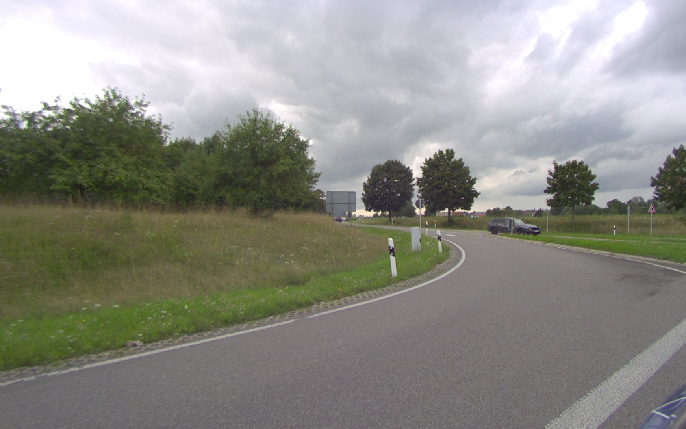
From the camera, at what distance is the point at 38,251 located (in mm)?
9257

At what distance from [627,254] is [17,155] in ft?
82.6

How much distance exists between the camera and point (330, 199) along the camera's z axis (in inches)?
1694

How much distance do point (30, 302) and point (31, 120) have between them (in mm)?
17287

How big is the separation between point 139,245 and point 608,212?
67.7 metres

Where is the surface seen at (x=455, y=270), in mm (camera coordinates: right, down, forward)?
(3358, 1590, 11535)

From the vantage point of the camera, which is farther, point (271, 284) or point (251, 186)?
point (251, 186)

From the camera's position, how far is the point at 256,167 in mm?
23050

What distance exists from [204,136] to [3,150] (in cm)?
3579

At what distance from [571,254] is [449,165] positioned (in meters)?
40.8

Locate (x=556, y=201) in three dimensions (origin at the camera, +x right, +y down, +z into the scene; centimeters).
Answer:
(2690, -157, 4878)

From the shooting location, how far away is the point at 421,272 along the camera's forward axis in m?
11.2

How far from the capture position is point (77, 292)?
27.4 ft

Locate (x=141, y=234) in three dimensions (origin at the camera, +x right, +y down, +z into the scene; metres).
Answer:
(-6.21, 0.61, 12.21)

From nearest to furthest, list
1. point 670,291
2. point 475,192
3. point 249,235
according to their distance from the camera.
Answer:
point 670,291
point 249,235
point 475,192

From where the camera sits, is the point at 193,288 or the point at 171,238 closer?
the point at 193,288

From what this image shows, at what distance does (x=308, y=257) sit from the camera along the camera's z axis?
1502cm

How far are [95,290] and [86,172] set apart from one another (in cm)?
1071

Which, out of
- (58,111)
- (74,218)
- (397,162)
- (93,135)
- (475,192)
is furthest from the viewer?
(397,162)

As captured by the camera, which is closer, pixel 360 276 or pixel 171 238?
pixel 360 276

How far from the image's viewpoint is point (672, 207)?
167 ft

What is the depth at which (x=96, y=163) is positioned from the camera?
57.1 feet

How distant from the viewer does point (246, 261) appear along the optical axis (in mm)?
12845
